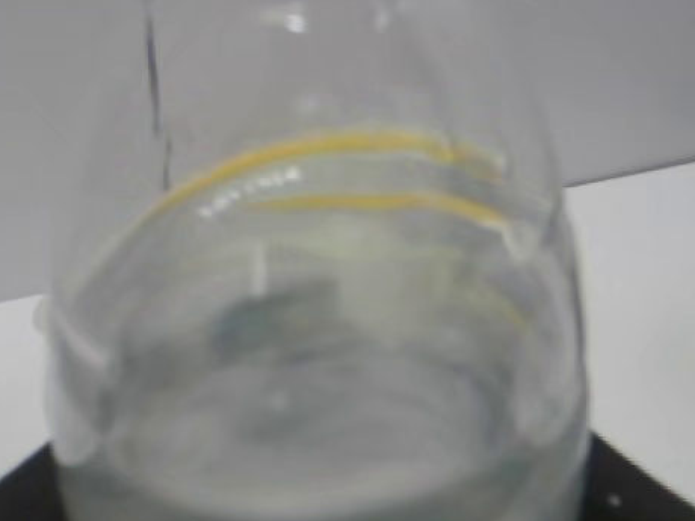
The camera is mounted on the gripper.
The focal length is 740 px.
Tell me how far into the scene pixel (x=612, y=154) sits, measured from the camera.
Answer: 501 mm
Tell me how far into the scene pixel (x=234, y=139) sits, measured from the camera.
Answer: 387 mm
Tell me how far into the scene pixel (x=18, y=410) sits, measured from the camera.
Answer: 325 mm
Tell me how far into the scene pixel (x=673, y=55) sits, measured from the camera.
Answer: 479 mm
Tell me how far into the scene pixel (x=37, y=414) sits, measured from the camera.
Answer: 322 mm
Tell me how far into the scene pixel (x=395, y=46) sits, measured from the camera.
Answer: 397 mm
